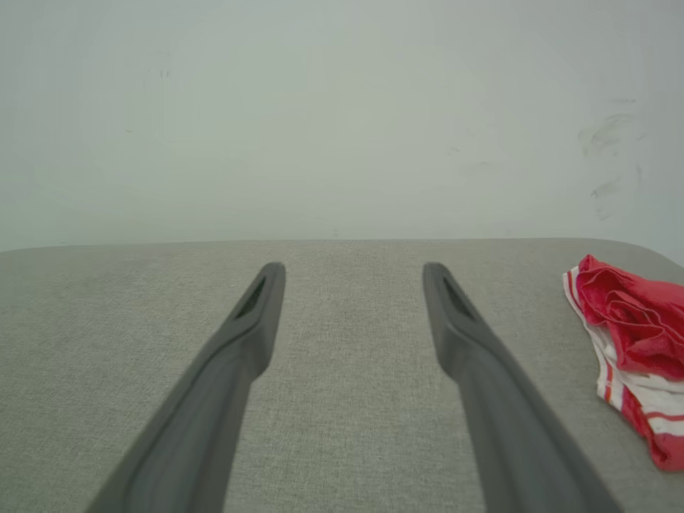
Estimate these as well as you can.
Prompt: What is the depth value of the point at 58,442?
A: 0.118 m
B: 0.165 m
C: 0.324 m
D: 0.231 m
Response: D

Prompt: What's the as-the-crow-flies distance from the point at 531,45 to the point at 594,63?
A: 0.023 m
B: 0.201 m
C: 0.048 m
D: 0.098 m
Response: D

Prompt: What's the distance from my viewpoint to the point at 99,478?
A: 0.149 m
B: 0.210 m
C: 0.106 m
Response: B

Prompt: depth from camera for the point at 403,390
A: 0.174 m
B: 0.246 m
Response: B

